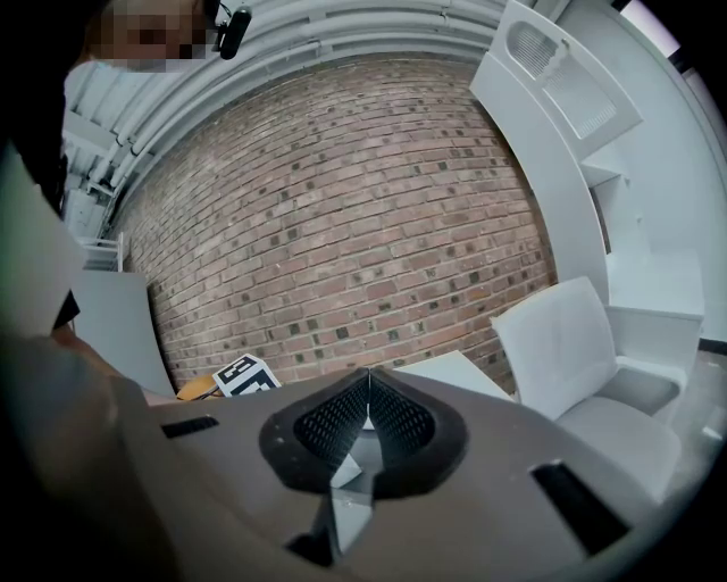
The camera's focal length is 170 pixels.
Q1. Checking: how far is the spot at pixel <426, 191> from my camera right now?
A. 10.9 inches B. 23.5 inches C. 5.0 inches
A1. B

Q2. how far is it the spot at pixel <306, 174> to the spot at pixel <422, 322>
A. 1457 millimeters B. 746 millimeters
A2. B

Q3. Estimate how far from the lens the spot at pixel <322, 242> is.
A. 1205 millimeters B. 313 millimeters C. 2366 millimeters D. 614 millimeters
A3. D

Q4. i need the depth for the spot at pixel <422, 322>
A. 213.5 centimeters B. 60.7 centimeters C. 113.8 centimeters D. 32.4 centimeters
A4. B

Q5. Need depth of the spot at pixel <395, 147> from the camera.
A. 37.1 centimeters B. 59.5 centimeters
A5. B

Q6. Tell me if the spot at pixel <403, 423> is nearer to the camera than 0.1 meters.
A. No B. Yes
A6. B

